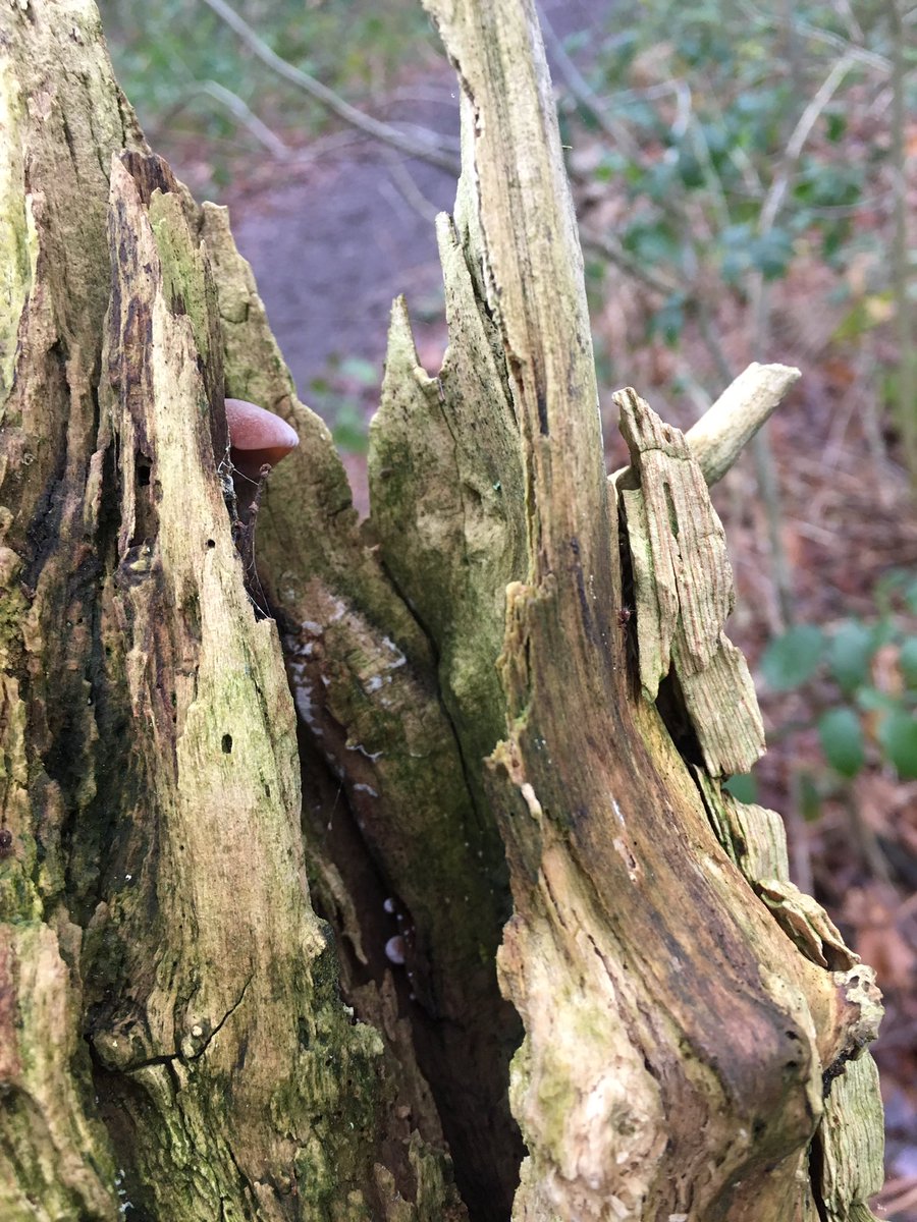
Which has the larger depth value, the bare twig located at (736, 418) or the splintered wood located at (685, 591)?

the bare twig

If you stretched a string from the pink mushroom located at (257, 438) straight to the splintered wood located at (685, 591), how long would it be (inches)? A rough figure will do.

approx. 4 in

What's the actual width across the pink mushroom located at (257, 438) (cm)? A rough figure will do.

approx. 2 cm

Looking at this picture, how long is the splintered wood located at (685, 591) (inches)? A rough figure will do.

approx. 3 in

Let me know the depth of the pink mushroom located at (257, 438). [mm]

approx. 294 mm

